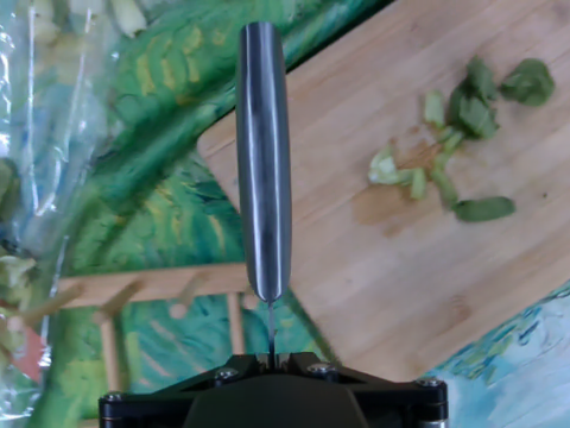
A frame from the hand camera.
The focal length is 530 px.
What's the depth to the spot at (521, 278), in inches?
15.9 inches
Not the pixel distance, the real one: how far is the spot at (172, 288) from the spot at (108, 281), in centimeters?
4.8 centimeters
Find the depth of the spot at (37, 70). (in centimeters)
38.8 centimeters
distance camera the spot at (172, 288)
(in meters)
0.394 meters
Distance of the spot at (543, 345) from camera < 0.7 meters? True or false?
true
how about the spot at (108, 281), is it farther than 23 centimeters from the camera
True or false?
true
